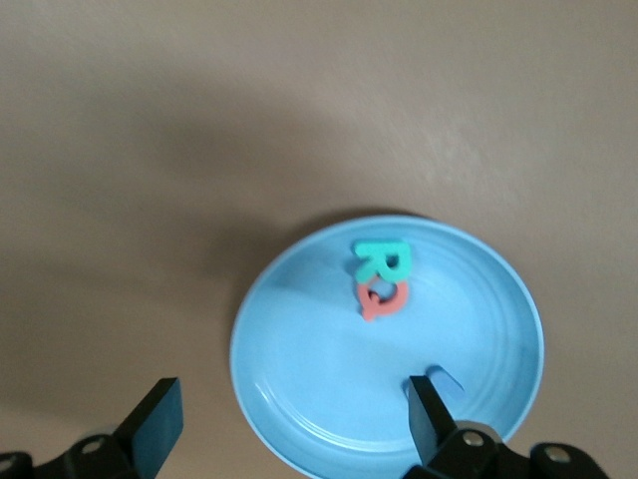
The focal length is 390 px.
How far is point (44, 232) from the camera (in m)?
0.247
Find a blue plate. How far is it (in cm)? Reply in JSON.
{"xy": [478, 300], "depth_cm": 24.1}
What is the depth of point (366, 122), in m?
0.226
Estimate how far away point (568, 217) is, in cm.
23.8
